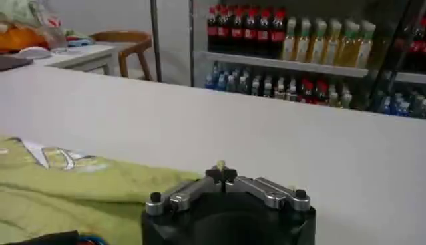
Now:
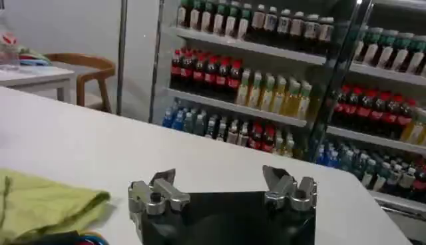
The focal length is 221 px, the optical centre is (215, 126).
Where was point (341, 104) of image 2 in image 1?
[417, 42]
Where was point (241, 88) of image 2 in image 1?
[287, 41]
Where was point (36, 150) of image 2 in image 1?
[93, 124]
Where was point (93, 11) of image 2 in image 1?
out of view
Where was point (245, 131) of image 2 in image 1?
[293, 89]
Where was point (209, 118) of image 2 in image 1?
[252, 79]
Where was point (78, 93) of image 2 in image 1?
[121, 69]
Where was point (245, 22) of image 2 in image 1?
out of view
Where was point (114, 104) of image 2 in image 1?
[154, 75]
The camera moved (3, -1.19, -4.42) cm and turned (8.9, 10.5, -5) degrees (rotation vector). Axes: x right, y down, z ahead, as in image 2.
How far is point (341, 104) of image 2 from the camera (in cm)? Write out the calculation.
In image 1: (417, 42)
Lens distortion: small
Without the rotation = (417, 42) rotated by (-8.9, -10.5, 5) degrees = (351, 101)
Parallax in x = 351 - 341 = 10 px
Pixels from centre = 351 - 215 = 136 px
Depth = (focal length × move right - pixels from centre × move ahead) / parallax = (221 × 3 - 136 × (-4.42)) / 10 = (663 - (-601.12)) / 10 = 1264.12 / 10 = 126.4 cm
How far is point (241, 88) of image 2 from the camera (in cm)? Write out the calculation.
In image 1: (287, 41)
Lens distortion: small
Without the rotation = (287, 41) rotated by (-8.9, -10.5, 5) degrees = (247, 85)
Parallax in x = 247 - 241 = 6 px, too small to triangulate
Depth by eye ≈ 130.6 cm
